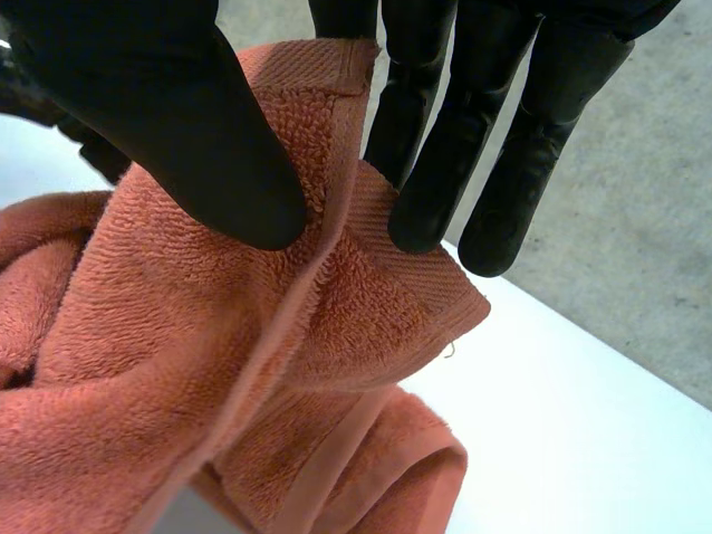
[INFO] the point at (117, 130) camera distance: 2.6 in
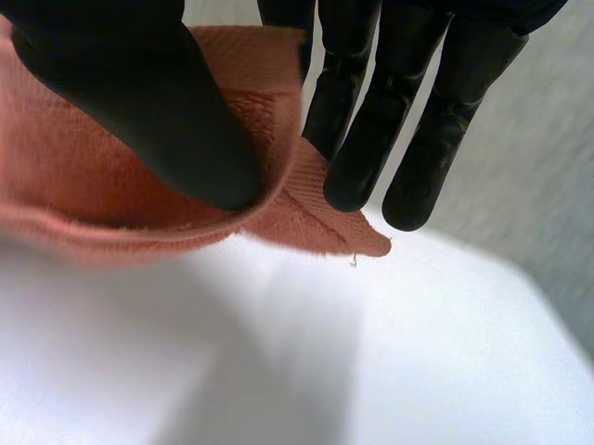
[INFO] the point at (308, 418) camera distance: 9.5 in
